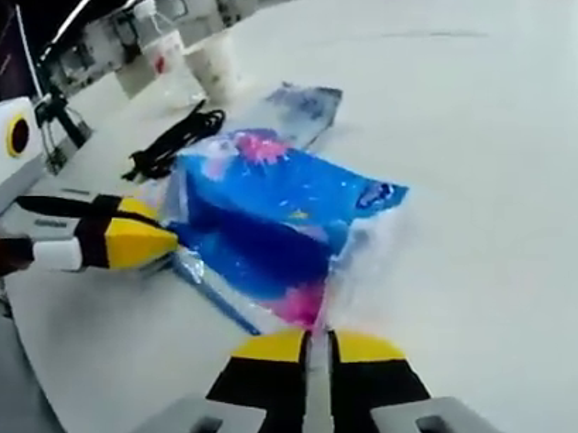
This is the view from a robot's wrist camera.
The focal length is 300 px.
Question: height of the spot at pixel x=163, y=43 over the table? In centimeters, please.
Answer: It's 10.2 centimetres up.

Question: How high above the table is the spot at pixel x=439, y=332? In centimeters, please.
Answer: Its height is 0.0 centimetres.

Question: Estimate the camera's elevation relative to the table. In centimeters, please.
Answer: The camera is at 13.6 centimetres.

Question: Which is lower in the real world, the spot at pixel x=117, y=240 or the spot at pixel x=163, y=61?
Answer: The spot at pixel x=117, y=240 is lower.

